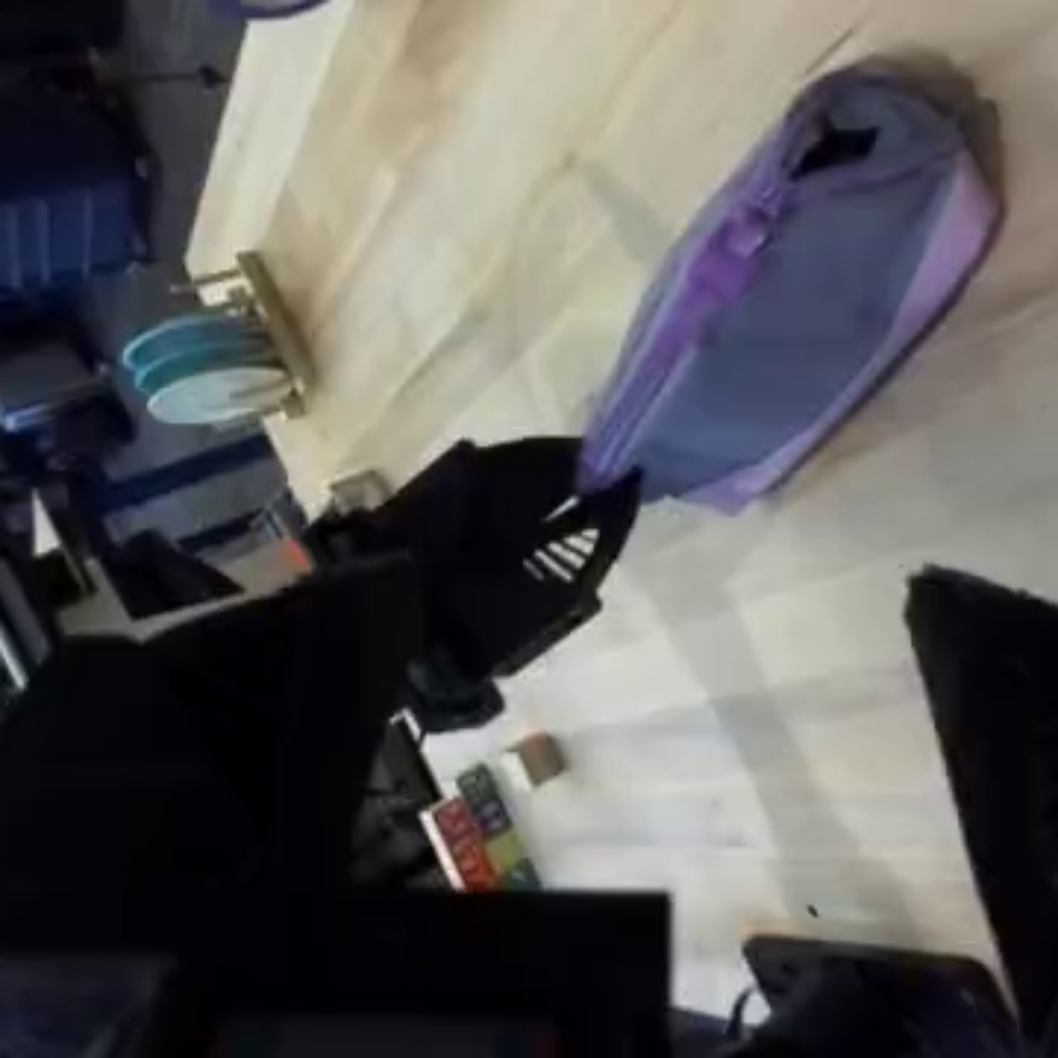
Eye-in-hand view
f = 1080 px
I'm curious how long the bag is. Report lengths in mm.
Roughly 167 millimetres at its longest.
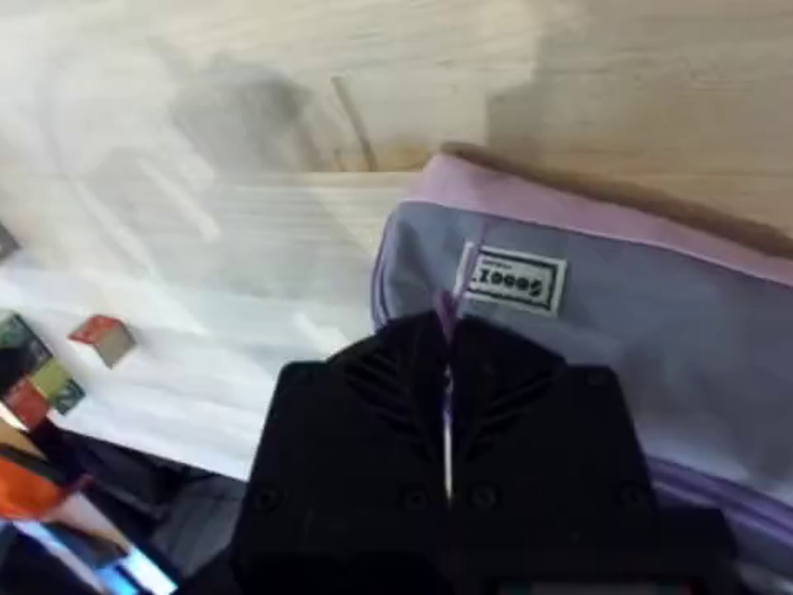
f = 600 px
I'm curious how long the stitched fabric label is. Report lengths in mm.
Roughly 40 millimetres at its longest.
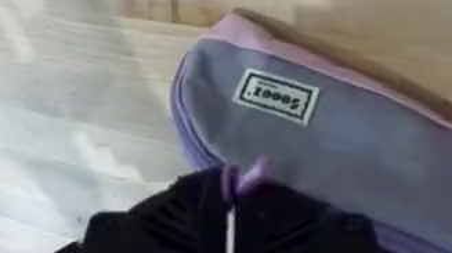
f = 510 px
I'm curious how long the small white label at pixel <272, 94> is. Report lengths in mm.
Roughly 40 millimetres at its longest.
